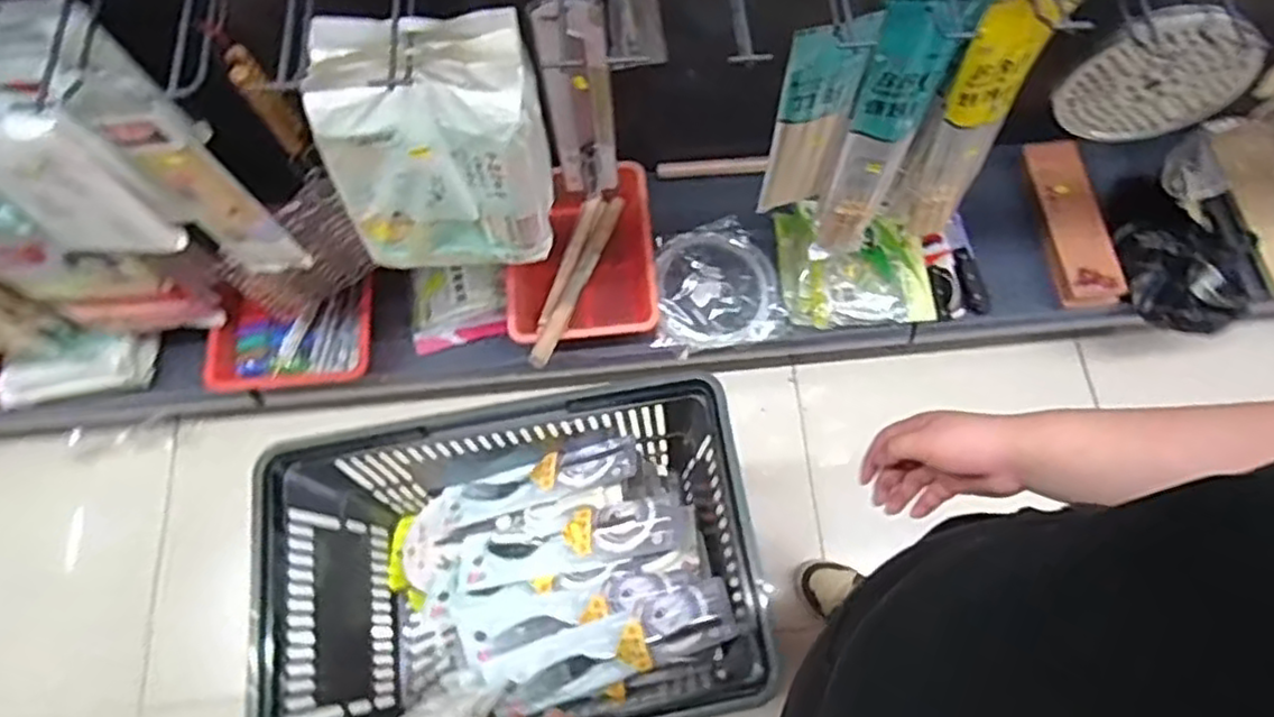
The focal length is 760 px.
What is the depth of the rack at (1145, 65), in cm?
94.4
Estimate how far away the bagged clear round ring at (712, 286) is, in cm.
145.4
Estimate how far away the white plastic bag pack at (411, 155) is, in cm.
89.7
